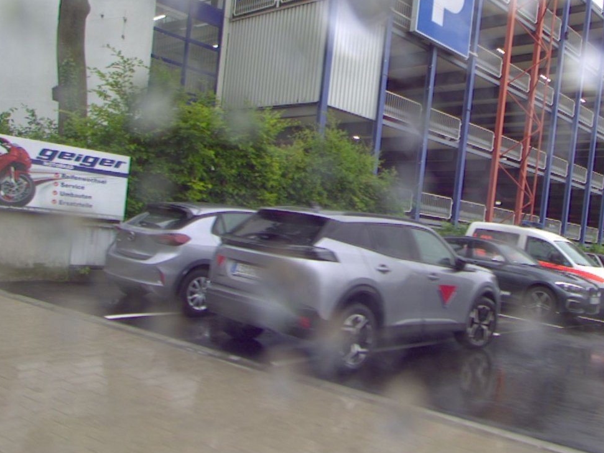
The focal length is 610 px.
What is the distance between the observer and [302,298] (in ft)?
18.4

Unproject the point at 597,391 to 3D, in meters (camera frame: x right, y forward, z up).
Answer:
(3.07, 6.10, -1.65)

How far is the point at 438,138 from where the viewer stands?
22916 millimetres

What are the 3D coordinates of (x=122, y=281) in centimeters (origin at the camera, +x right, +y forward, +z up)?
(-233, 824, -70)

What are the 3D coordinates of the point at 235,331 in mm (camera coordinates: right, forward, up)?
(-716, 6778, -1105)

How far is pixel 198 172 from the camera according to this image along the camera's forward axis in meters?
11.7

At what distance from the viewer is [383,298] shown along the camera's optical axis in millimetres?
6193

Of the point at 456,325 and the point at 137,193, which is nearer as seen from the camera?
the point at 456,325

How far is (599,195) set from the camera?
114 feet

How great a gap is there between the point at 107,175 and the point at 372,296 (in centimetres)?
562

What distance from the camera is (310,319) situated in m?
5.59

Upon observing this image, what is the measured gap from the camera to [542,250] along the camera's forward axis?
15339mm

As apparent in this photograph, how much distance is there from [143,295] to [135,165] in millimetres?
2711

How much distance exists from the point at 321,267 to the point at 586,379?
3333mm

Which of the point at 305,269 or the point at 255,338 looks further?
the point at 255,338

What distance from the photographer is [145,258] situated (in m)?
7.97

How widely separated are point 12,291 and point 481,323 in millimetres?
6448

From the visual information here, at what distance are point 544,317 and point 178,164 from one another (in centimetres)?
771

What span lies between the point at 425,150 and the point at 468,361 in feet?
51.7

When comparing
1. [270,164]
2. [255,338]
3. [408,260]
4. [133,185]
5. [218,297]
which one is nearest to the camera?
[218,297]

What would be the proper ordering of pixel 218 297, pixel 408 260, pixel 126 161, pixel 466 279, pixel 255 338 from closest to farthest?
pixel 218 297 < pixel 408 260 < pixel 255 338 < pixel 466 279 < pixel 126 161

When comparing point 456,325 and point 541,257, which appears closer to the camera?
point 456,325

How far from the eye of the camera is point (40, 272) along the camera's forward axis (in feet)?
31.4
